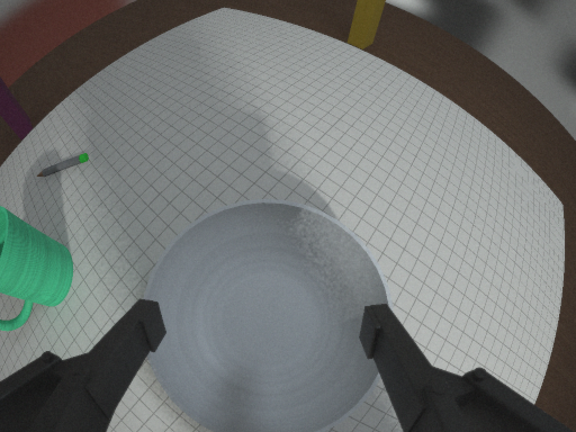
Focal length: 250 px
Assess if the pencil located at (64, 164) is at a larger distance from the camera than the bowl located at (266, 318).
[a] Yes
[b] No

[a]

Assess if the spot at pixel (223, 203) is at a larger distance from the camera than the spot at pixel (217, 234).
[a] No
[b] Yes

[b]

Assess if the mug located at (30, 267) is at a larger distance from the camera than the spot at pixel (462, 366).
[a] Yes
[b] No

[b]

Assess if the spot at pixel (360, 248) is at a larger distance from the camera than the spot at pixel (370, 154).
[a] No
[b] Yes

[a]

